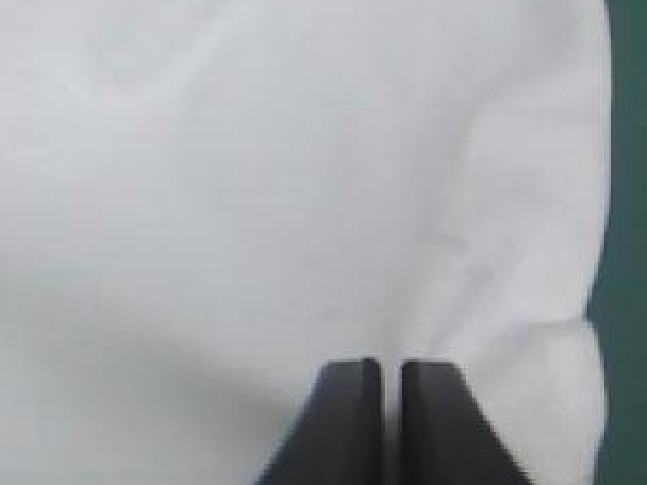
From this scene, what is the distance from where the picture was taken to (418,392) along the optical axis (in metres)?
0.109

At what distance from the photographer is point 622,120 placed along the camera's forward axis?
29.9 cm

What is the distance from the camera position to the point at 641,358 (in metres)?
0.288

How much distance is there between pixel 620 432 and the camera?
0.937 feet

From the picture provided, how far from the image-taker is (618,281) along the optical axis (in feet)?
0.957

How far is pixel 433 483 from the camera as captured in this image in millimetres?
92

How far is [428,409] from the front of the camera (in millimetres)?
105

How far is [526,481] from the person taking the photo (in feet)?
0.305
